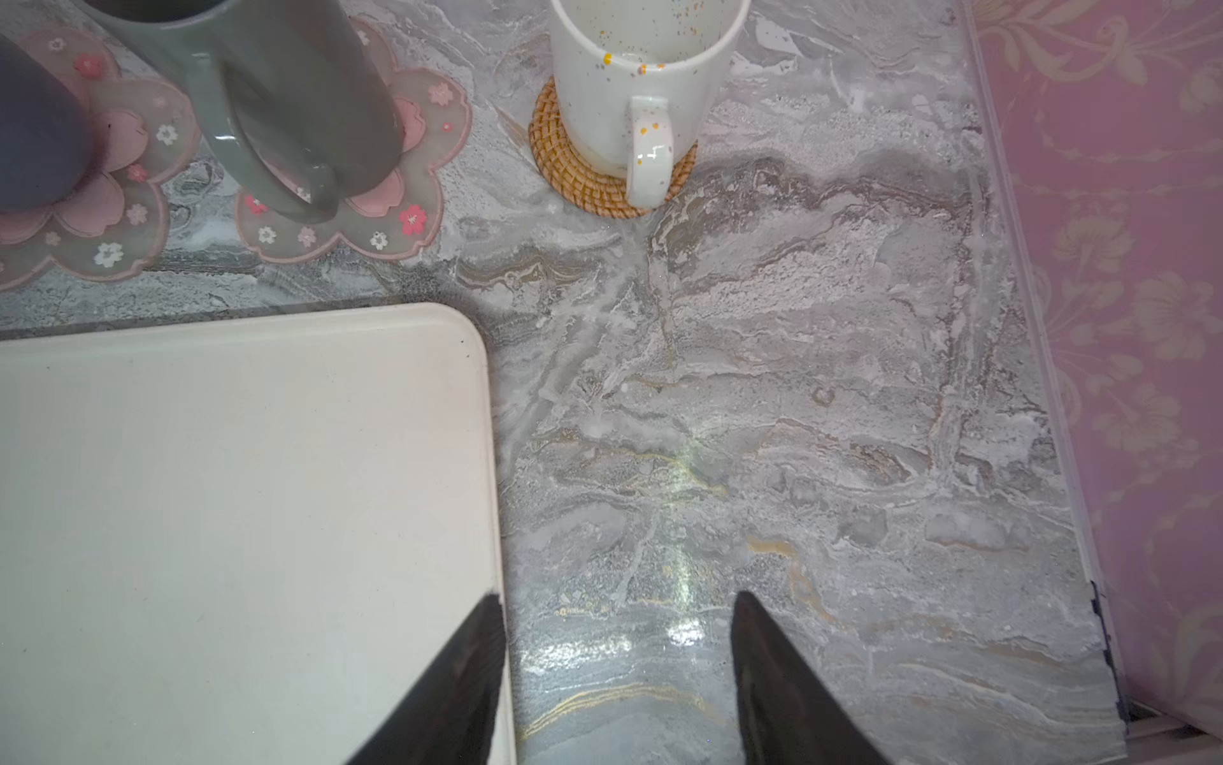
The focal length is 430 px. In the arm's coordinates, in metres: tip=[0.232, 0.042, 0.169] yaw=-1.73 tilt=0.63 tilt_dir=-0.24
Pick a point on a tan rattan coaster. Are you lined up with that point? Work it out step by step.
Tan rattan coaster: pixel (583, 196)
Where the gripper would land if it went straight down: (594, 513)
Offset right in the image ≈ -0.008 m
Offset up in the image ≈ 0.180 m
Image right, in the arm's axes = (cos(yaw), sin(yaw)) = (cos(-1.73), sin(-1.73)) = (-0.159, -0.987)
Image up, in the arm's axes = (-sin(yaw), cos(yaw)) = (0.987, -0.159)
Move = offset right × image right + offset up × image up = -0.008 × (-0.159, -0.987) + 0.180 × (0.987, -0.159) = (0.179, -0.021) m
New position = tip + move = (0.232, 0.042) + (0.179, -0.021) = (0.411, 0.021) m
Length of the move = √(0.179² + (-0.021)²) = 0.180 m
Lined up (within 0.02 m)? 0.180 ≥ 0.02, so no
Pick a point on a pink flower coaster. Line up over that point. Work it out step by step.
Pink flower coaster: pixel (120, 231)
Where the gripper would land if it went straight down: (594, 513)
Offset right in the image ≈ -0.277 m
Offset up in the image ≈ 0.152 m
Image right, in the arm's axes = (cos(yaw), sin(yaw)) = (cos(-1.73), sin(-1.73)) = (-0.159, -0.987)
Image up, in the arm's axes = (-sin(yaw), cos(yaw)) = (0.987, -0.159)
Move = offset right × image right + offset up × image up = -0.277 × (-0.159, -0.987) + 0.152 × (0.987, -0.159) = (0.194, 0.249) m
New position = tip + move = (0.232, 0.042) + (0.194, 0.249) = (0.426, 0.291) m
Length of the move = √(0.194² + 0.249²) = 0.316 m
Lined up already (within 0.02 m)? 0.316 ≥ 0.02, so no
